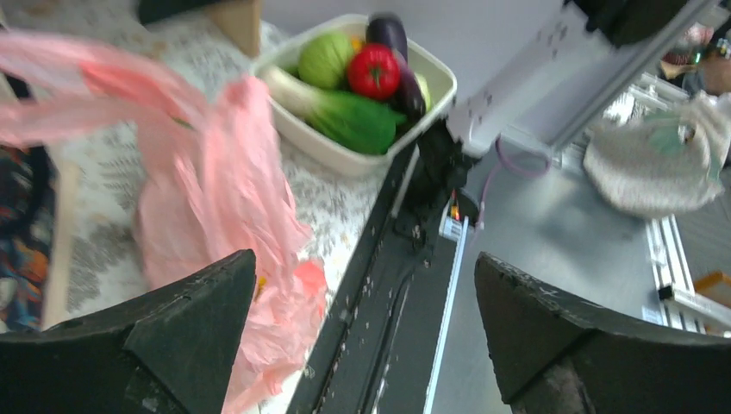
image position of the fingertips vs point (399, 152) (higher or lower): Lower.
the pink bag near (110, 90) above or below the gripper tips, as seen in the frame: Above.
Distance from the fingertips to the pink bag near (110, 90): 253 mm.
